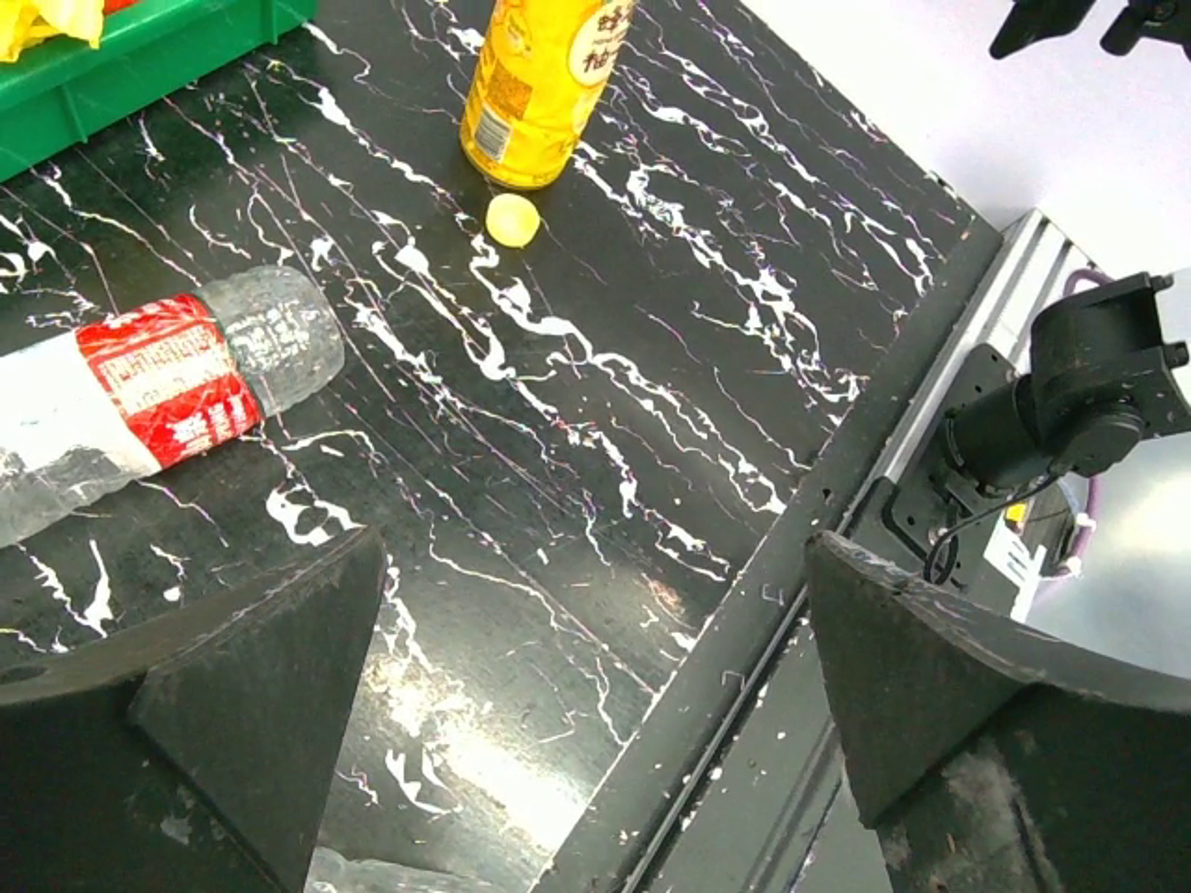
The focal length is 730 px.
narrower than 0.78 in, the yellow cap at x=514, y=222? no
What's the range from the camera to the yellow bottle? roughly 14.4 in
